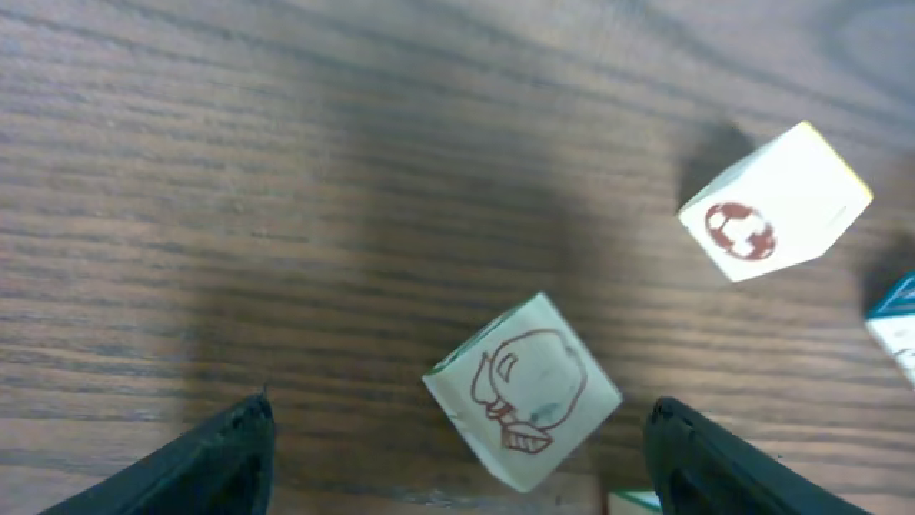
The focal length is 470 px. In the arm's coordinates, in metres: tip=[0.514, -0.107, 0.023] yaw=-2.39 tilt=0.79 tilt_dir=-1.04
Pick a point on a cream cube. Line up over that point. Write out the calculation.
Cream cube: at (777, 208)
Going straight down, the gripper lands at: (456, 422)
Offset right in the image ~ 0.089 m
Offset up in the image ~ 0.055 m
Image right, in the arm's axes = (cos(yaw), sin(yaw)) = (cos(-2.39), sin(-2.39)) = (-0.731, -0.683)
Image up, in the arm's axes = (-sin(yaw), cos(yaw)) = (0.683, -0.731)
Move = offset right * image right + offset up * image up = 0.089 * (-0.731, -0.683) + 0.055 * (0.683, -0.731) = (-0.027, -0.101) m
Goal = tip + move = (0.514, -0.107) + (-0.027, -0.101) = (0.487, -0.208) m
Length of the move = sqrt((-0.027)**2 + (-0.101)**2) = 0.105 m
Lined up before moving (within 0.02 m)? 0.105 >= 0.02, so no
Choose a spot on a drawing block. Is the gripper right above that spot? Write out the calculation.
Drawing block: at (891, 316)
Going straight down, the gripper lands at: (456, 422)
Offset right in the image ~ 0.149 m
Offset up in the image ~ 0.032 m
Image right, in the arm's axes = (cos(yaw), sin(yaw)) = (cos(-2.39), sin(-2.39)) = (-0.731, -0.683)
Image up, in the arm's axes = (-sin(yaw), cos(yaw)) = (0.683, -0.731)
Move = offset right * image right + offset up * image up = 0.149 * (-0.731, -0.683) + 0.032 * (0.683, -0.731) = (-0.087, -0.125) m
Goal = tip + move = (0.514, -0.107) + (-0.087, -0.125) = (0.427, -0.232) m
Length of the move = sqrt((-0.087)**2 + (-0.125)**2) = 0.152 m
Lined up (within 0.02 m)? 0.152 >= 0.02, so no
